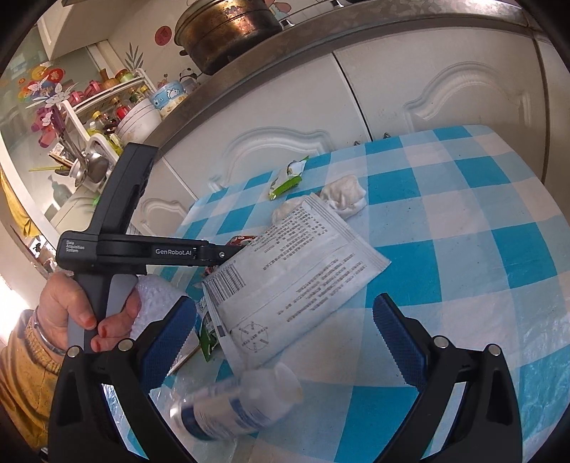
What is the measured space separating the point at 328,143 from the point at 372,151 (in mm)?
87

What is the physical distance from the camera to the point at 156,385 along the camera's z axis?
60mm

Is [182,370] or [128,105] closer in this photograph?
[182,370]

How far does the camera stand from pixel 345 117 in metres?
0.299

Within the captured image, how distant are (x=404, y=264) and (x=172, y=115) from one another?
0.423 meters

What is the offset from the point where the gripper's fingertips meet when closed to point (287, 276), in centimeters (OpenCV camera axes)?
(-0.1, -0.6, 3.5)

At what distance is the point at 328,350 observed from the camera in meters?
0.135

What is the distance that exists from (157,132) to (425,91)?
0.486 metres

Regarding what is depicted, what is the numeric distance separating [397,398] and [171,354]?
0.125 metres

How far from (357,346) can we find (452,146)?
0.871ft

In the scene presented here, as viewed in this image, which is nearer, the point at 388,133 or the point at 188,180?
the point at 388,133

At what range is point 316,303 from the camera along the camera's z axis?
0.509ft

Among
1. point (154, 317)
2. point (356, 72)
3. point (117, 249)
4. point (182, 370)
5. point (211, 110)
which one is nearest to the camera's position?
point (117, 249)

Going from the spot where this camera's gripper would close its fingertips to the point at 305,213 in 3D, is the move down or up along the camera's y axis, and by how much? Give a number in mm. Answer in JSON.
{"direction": "up", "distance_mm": 56}

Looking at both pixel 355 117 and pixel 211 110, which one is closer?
pixel 355 117

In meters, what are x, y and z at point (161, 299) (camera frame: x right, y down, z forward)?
(-0.110, 0.056, 0.165)

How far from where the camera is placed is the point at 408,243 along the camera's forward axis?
0.161 metres

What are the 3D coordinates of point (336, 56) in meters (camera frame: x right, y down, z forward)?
(0.071, -0.255, 0.228)

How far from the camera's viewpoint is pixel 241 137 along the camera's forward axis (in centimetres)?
36.5

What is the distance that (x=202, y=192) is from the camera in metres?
0.489

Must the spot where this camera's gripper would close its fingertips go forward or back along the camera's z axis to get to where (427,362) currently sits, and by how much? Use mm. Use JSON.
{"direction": "back", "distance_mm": 72}

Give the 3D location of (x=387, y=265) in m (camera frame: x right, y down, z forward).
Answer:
(0.078, 0.022, 0.156)

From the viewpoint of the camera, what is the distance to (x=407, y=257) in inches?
6.05

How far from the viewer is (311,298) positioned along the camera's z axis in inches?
6.14

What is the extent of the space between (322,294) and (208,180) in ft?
1.299

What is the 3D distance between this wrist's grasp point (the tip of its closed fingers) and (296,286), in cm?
3.2

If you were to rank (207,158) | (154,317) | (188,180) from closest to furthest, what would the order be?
(154,317) → (207,158) → (188,180)
